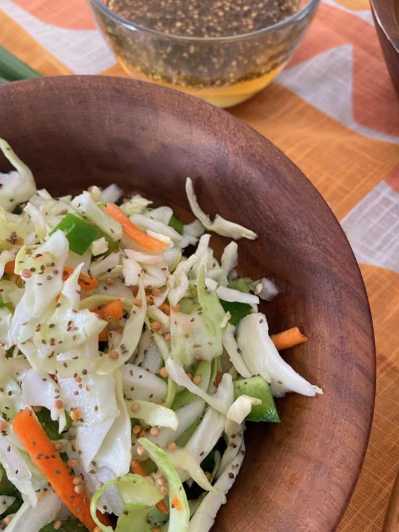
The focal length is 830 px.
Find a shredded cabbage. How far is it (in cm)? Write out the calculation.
Location: (198, 328)
Endpoints: (188, 364), (203, 266)
Apparent size = sqrt((203 - 188)**2 + (364 - 266)**2) = 99 px
True size ~ 4.3 cm
Distance from the camera = focal length * true size / apparent size = 830 * 4.3 / 99 = 36.1 cm
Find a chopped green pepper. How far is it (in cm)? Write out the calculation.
Location: (77, 233)
Endpoints: (61, 220), (90, 244)
Apparent size = sqrt((90 - 61)**2 + (244 - 220)**2) = 38 px
True size ~ 1.6 cm
Distance from the camera = focal length * true size / apparent size = 830 * 1.6 / 38 = 34.9 cm
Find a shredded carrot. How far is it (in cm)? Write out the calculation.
Location: (133, 229)
Endpoints: (104, 205), (161, 250)
Apparent size = sqrt((161 - 104)**2 + (250 - 205)**2) = 73 px
True size ~ 3.3 cm
Distance from the camera = focal length * true size / apparent size = 830 * 3.3 / 73 = 37.5 cm
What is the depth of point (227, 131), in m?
0.392
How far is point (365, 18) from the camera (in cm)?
56.2
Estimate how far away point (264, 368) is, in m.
0.359
